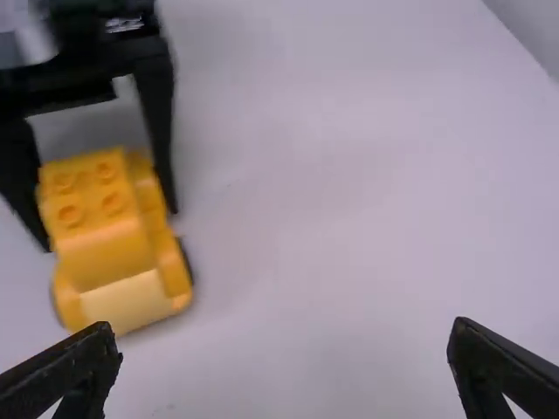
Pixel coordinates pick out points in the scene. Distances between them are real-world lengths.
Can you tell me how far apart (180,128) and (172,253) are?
108 millimetres

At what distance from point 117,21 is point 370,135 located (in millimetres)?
178

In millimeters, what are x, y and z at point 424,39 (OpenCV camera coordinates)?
(137, -165, 323)

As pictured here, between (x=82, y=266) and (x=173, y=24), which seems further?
(x=173, y=24)

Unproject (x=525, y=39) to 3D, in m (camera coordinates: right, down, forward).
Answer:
(0.258, -0.183, 0.357)

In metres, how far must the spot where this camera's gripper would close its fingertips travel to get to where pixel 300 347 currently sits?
0.09

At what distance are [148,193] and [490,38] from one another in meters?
0.36

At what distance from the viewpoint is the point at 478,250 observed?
223 mm

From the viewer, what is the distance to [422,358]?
0.19 metres

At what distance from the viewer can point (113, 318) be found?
151mm

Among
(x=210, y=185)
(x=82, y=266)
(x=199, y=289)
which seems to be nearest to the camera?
(x=82, y=266)

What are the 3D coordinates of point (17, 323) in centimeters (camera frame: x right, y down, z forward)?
(-12.9, 5.4, 16.7)

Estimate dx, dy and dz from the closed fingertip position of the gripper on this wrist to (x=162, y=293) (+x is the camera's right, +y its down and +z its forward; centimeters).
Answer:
(-5.5, 0.2, 6.3)

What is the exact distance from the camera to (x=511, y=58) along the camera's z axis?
1.079ft

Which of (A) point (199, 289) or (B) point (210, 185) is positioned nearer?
(A) point (199, 289)

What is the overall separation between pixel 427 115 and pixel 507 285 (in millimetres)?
140

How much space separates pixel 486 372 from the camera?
77 mm

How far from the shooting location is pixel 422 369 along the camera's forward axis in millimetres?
183

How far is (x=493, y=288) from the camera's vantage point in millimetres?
212

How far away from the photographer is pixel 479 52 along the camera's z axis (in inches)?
12.83

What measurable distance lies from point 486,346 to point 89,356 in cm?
9.4

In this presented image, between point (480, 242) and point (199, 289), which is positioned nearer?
point (199, 289)

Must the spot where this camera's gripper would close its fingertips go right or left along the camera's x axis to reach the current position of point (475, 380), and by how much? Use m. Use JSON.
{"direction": "right", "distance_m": 0.047}

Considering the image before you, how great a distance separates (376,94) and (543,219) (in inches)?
6.07

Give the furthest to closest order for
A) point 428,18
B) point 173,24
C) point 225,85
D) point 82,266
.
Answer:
point 428,18 > point 173,24 > point 225,85 > point 82,266

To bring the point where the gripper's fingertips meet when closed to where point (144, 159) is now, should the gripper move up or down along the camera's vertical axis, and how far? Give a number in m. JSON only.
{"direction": "up", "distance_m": 0.064}

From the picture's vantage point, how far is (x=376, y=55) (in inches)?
11.85
